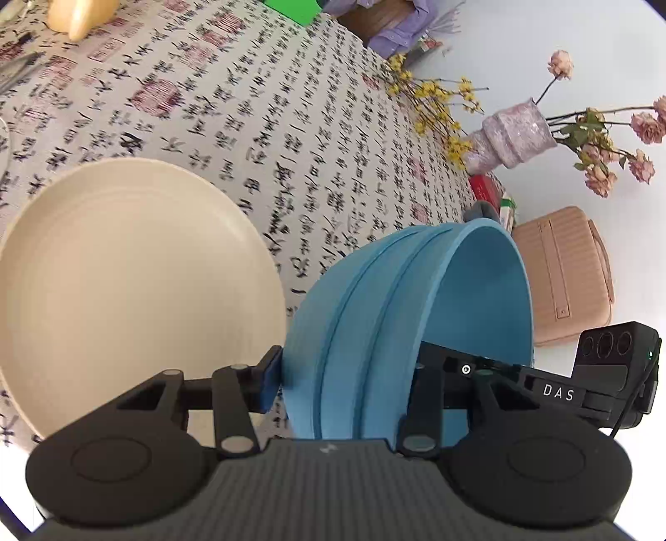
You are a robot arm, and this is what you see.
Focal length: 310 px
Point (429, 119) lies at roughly 60.4 centimeters from the camera.
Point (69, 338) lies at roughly 14.8 centimeters from the camera.
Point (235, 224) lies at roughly 21.6 centimeters from the camera.
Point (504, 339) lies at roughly 18.4 centimeters from the camera.
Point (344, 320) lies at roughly 10.6 centimeters from the camera.
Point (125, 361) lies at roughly 17.0 centimeters from the camera.
